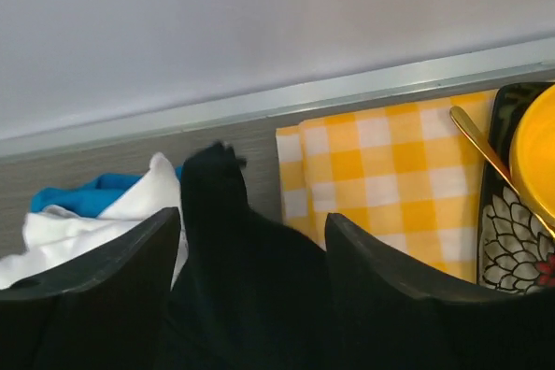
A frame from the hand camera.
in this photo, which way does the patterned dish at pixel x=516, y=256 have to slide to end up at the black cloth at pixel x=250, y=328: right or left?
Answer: left
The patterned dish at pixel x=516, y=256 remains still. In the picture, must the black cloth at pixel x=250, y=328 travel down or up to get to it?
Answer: up
